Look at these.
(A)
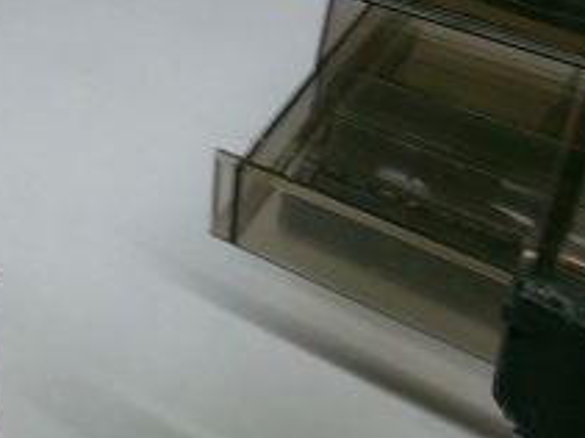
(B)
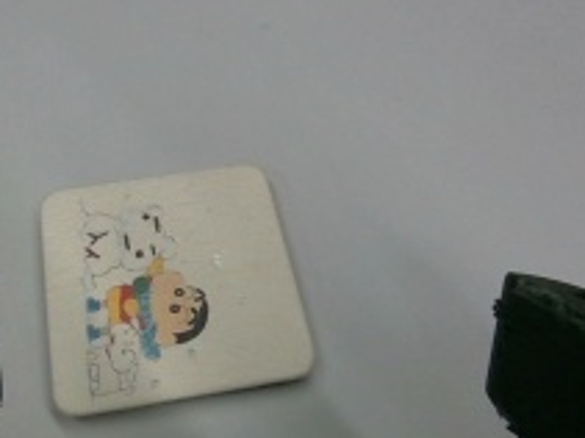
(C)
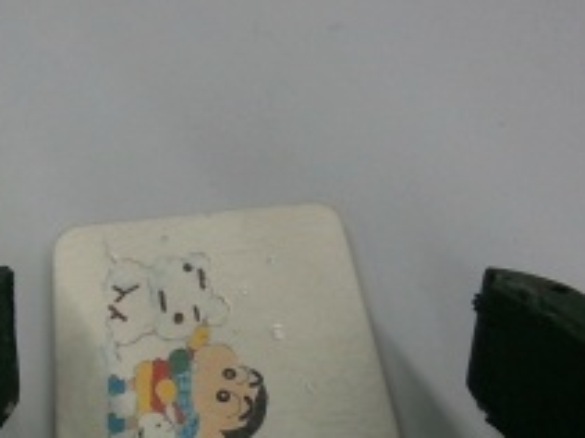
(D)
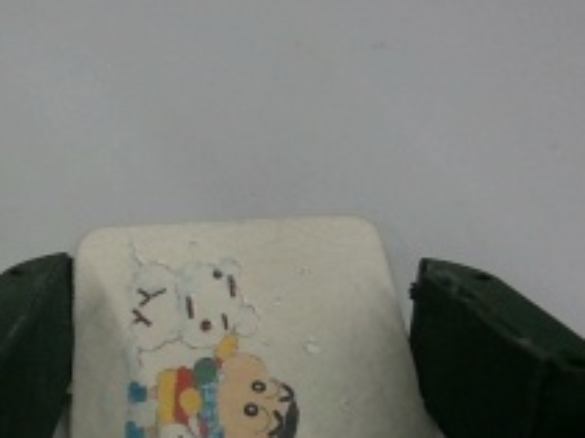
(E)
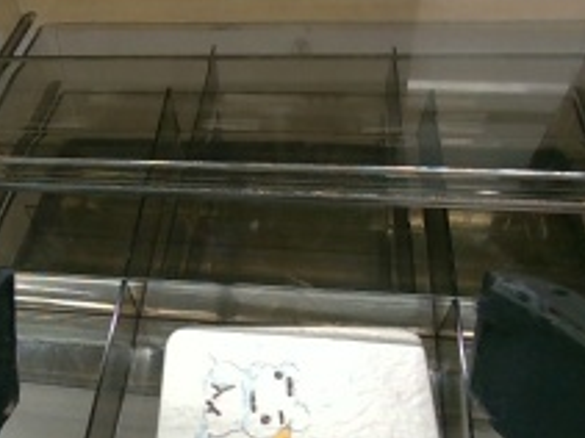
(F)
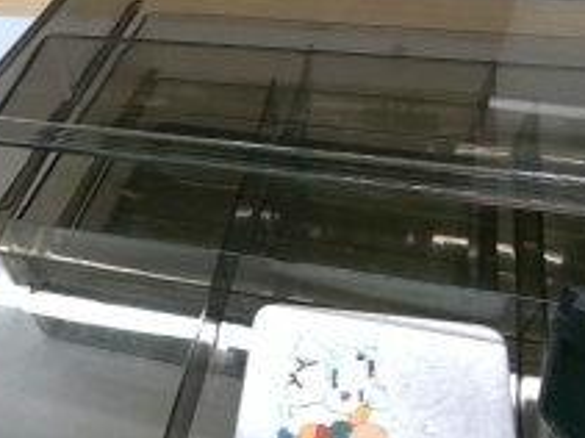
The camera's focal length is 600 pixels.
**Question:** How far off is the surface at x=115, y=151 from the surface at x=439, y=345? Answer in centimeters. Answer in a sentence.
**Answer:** The distance separating the surface at x=439, y=345 and the surface at x=115, y=151 is roughly 9.0 cm.

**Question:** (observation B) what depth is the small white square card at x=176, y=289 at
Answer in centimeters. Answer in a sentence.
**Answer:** The z-distance from the camera to the small white square card at x=176, y=289 is 13.5 cm.

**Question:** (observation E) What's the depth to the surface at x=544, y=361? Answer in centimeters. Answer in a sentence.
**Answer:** Measured from the camera, the surface at x=544, y=361 is 8.6 cm away.

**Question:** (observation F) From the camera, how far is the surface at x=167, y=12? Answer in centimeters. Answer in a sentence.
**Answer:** The camera is separated from the surface at x=167, y=12 by 25.8 cm.

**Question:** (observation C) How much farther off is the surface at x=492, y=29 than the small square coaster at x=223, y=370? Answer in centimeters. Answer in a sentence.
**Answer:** Behind the small square coaster at x=223, y=370, at a greater camera distance, sits the surface at x=492, y=29, by 5.9 cm.

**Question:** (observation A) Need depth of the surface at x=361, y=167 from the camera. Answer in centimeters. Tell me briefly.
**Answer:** The surface at x=361, y=167 sits 22.3 cm from the camera.

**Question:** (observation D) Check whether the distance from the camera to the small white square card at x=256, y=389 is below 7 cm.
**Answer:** no

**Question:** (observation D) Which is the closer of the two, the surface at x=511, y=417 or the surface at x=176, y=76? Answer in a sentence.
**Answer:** From the camera's viewpoint, the closer of the surface at x=511, y=417 and the surface at x=176, y=76 is the surface at x=511, y=417.

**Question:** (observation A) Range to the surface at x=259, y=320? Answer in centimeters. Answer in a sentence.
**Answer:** Along the camera's viewing axis, the surface at x=259, y=320 is 22.3 cm out.

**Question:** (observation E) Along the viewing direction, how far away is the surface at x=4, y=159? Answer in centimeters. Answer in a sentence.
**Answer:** Measured from the camera, the surface at x=4, y=159 is 13.7 cm away.

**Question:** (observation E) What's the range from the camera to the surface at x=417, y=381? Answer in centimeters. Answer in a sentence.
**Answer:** The range from the camera to the surface at x=417, y=381 is 13.2 cm.

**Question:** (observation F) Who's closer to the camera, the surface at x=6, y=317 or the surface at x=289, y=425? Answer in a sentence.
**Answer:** Weighing the surface at x=6, y=317 against the surface at x=289, y=425 for camera distance, the nearer is the surface at x=289, y=425.

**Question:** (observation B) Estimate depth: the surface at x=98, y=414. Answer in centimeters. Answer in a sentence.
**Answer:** The estimated depth of the surface at x=98, y=414 from the camera is 11.9 cm.

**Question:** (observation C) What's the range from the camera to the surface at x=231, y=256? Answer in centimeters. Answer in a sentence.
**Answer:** Seen from the camera, the surface at x=231, y=256 lies at a depth of 11.5 cm.

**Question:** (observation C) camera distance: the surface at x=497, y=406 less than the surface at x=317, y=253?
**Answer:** yes

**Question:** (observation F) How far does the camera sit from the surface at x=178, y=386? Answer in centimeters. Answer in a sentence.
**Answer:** The camera sees the surface at x=178, y=386 at a depth of 21.2 cm.

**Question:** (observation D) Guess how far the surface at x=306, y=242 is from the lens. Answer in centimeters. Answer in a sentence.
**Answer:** The camera is separated from the surface at x=306, y=242 by 11.5 cm.

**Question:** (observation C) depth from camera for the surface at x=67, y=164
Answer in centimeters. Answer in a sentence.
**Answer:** The surface at x=67, y=164 lies at roughly 12.7 cm from the camera.

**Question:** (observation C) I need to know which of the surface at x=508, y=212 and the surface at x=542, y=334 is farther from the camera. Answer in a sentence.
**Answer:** Between the surface at x=508, y=212 and the surface at x=542, y=334, the object deeper in the scene is the surface at x=508, y=212.

